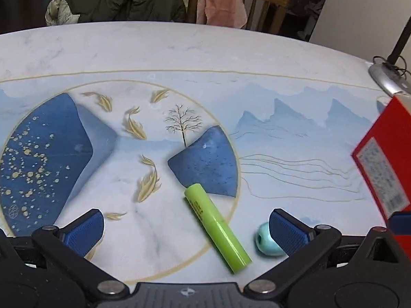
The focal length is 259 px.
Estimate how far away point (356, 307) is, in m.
0.044
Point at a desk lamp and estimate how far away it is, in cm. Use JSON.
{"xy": [396, 72], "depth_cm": 52.5}
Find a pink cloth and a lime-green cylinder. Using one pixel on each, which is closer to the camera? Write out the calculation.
Pink cloth: pixel (220, 0), depth ≈ 93.6 cm
Lime-green cylinder: pixel (217, 226), depth ≈ 19.9 cm
Comparison: 19.9 < 93.6
Closer to the camera: lime-green cylinder
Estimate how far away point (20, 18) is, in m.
2.122
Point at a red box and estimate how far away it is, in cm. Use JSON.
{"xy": [406, 182], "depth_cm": 21.2}
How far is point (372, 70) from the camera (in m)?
0.536
